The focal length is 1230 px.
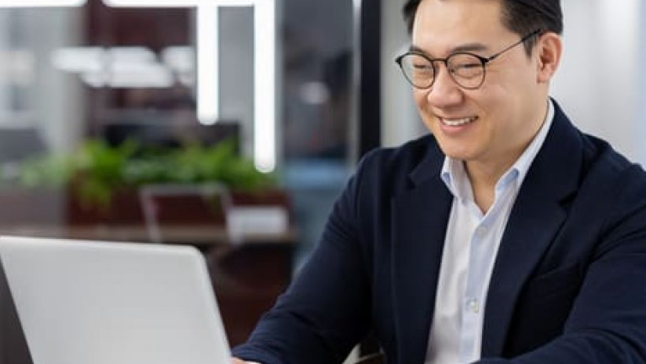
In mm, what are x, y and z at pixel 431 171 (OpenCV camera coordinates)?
(188, -18, 2137)

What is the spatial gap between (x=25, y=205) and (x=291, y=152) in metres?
0.82

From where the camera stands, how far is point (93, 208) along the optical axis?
12.1ft

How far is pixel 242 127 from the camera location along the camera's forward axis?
368cm

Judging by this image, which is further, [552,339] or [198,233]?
[198,233]

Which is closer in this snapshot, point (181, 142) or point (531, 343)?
point (531, 343)

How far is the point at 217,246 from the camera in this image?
144 inches

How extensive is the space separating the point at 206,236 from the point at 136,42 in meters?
0.63

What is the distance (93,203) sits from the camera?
3681 mm

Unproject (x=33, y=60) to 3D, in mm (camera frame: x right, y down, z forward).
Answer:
(-887, -370, 3732)

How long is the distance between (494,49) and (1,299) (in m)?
2.25

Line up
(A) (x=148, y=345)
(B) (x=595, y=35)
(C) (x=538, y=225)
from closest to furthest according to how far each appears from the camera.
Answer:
(A) (x=148, y=345)
(C) (x=538, y=225)
(B) (x=595, y=35)

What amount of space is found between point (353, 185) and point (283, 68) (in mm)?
1523

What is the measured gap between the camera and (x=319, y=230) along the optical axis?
3.64m

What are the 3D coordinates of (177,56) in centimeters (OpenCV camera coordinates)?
(-44, -38, 372)

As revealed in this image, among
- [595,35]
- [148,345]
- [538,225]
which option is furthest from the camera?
[595,35]

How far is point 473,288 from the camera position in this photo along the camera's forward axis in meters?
2.03

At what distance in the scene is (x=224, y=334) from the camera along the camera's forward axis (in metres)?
1.38

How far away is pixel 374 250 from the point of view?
7.05 ft

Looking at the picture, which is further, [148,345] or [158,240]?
[158,240]

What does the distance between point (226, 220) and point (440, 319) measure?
1.67 m

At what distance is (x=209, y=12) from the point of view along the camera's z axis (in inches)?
145

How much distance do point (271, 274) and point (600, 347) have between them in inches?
77.3
